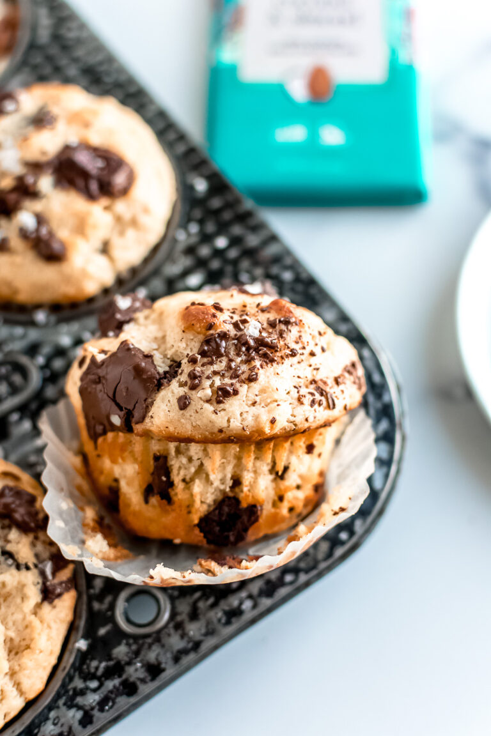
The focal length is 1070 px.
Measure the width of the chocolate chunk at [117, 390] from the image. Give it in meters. 0.018
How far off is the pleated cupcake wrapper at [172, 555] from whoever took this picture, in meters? 0.275
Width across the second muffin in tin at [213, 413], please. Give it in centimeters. 6.9
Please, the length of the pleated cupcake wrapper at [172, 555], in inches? 3.1
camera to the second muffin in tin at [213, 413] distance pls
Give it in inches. 9.7
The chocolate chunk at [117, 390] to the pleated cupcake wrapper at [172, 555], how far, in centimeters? 4.8
